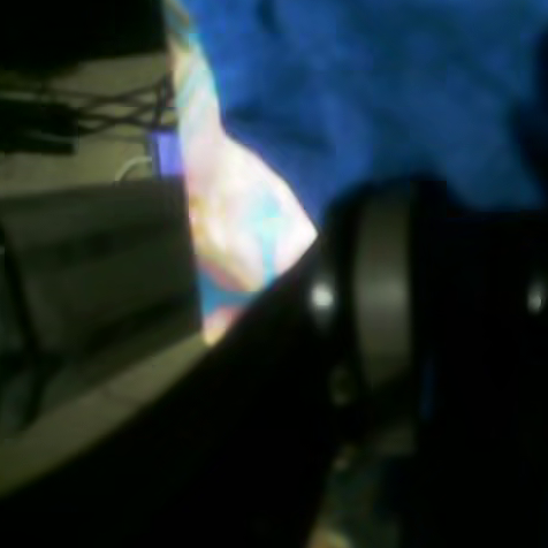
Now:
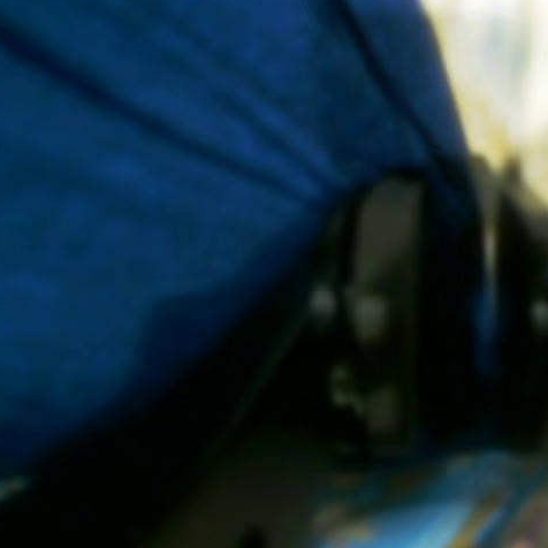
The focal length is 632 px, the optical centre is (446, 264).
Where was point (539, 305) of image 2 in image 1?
on the gripper
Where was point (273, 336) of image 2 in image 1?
on the gripper
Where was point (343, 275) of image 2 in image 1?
on the gripper
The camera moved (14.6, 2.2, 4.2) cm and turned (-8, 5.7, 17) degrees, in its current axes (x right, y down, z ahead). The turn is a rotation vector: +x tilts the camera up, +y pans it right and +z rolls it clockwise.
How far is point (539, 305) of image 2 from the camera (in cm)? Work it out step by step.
In image 1: it moves with the camera, so can't triangulate
Depth by eye ≈ 9.1 cm
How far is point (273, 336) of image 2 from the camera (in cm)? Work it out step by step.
In image 1: it moves with the camera, so can't triangulate
Depth by eye ≈ 8.1 cm
